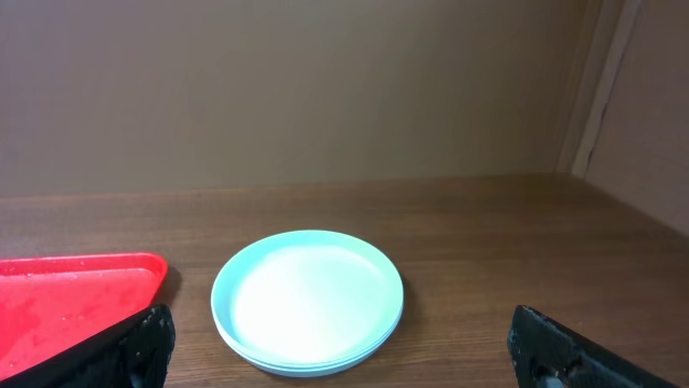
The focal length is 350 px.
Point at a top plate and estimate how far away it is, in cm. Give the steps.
Location: (307, 295)
Opposite edges: (211, 298), (403, 298)
Span in pixels = 403 - 211 = 192 px
Physical span: about 18.0 cm
Distance from the camera = focal length * physical span / span in pixels = 350 * 18.0 / 192 = 32.8 cm
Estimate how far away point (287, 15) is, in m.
0.507
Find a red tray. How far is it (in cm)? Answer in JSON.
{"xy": [68, 294], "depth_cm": 36.3}
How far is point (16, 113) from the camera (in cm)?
52.9
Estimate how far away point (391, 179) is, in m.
0.636
